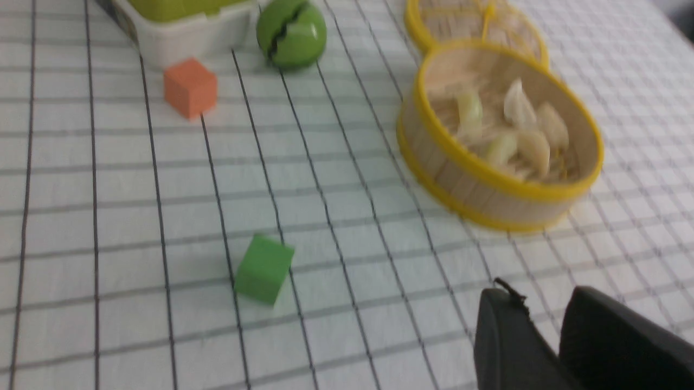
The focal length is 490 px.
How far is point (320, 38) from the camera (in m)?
0.556
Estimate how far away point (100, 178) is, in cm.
44.3
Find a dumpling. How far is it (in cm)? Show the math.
Position in the image: (550, 122)
Edges: (539, 107), (566, 148)
Apparent size = √((566 − 539)² + (148 − 107)²) = 49 px
Physical size ≈ 5.8 cm
Distance = focal length × physical size ÷ apparent size = 490 × 5.8 ÷ 49 = 58.0 cm
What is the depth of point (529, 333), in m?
0.093
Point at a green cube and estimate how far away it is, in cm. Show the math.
Position in the image: (263, 268)
Edges: (242, 261), (285, 278)
Apparent size = √((285 − 242)² + (278 − 261)²) = 46 px
Physical size ≈ 3.6 cm
Distance = focal length × physical size ÷ apparent size = 490 × 3.6 ÷ 46 = 38.3 cm
